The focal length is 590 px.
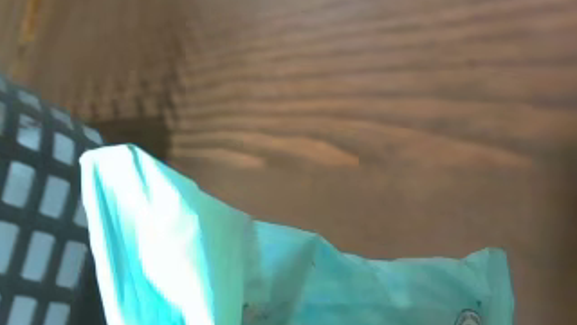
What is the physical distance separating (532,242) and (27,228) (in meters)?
0.235

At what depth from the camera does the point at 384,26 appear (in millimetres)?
293

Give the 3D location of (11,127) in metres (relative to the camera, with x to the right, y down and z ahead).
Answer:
(-0.144, -0.019, 0.290)

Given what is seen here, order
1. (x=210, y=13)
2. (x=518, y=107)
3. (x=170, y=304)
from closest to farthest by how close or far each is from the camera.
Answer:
(x=170, y=304) → (x=518, y=107) → (x=210, y=13)

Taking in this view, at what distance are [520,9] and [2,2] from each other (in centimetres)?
59.4

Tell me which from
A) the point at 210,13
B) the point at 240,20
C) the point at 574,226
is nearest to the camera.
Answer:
the point at 574,226

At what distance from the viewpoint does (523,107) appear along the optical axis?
0.765 feet

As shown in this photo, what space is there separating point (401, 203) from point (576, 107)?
7.0 cm

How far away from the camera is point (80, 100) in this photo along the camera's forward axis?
0.504 m

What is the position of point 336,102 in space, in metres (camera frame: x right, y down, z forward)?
(0.021, -0.029, 0.297)

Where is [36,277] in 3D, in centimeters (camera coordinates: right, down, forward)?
(-13.7, 6.2, 29.8)

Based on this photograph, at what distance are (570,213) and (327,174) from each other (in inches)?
4.21

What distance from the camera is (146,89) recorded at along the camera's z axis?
0.428 m

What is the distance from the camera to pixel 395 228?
25.1 centimetres

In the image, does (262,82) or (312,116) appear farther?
(262,82)

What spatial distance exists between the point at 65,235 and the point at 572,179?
0.792ft

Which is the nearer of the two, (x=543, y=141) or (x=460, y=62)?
(x=543, y=141)

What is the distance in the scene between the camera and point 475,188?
23.4 centimetres

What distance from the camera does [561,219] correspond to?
211mm

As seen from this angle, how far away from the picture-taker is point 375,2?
30.2 cm

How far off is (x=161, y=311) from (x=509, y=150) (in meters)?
0.178

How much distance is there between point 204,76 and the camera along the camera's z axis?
381mm

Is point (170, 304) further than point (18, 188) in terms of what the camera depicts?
No
